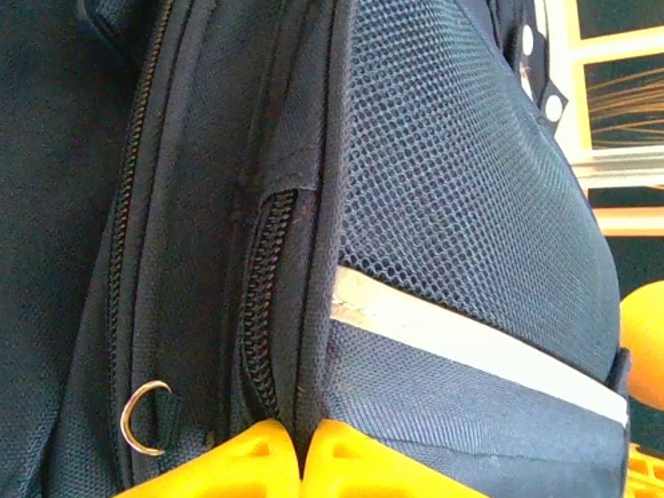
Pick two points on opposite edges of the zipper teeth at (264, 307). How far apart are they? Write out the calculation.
Actual span ≈ 3.8 cm
Opposite edges: (257, 397), (273, 198)
Apparent span = √((273 - 257)² + (397 - 198)²) = 200 px
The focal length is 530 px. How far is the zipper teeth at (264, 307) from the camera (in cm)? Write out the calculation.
Distance from the camera = focal length × actual span / apparent span = 530 × 3.8 / 200 = 10.1 cm
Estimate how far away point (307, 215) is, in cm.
9.6
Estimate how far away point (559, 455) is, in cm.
18.6
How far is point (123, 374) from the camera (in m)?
0.113
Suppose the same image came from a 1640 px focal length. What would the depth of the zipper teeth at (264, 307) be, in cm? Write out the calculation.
Distance from the camera = focal length × actual span / apparent span = 1640 × 3.8 / 200 = 31.2 cm
